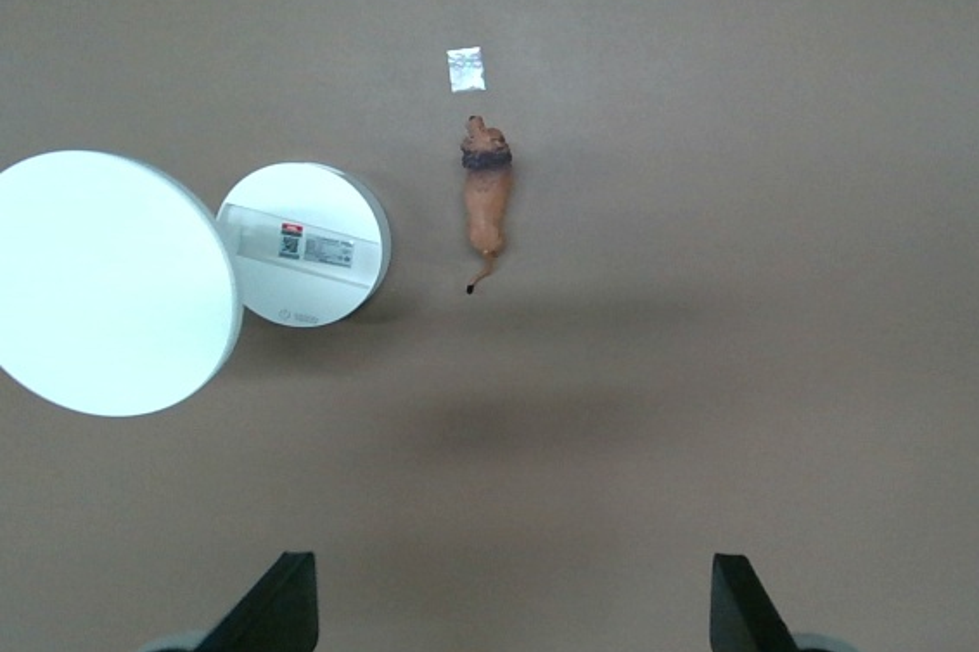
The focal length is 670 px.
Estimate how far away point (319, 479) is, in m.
0.545
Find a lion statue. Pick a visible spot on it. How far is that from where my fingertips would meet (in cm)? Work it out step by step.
Where the fingertips would meet: at (516, 570), depth ≈ 16.4 cm
Lion statue: at (486, 206), depth ≈ 46.1 cm
Forward = object depth - fingertip depth = 46.1 - 16.4 = 29.7 cm
Right of the fingertips ≈ -3.9 cm
Down from the fingertips ≈ -13.8 cm
Distance = √(forward² + right² + down²) = √(29.7² + (-3.9)² + (-13.8)²) = 33.0 cm
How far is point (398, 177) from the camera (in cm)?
50.0
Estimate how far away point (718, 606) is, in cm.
14.4
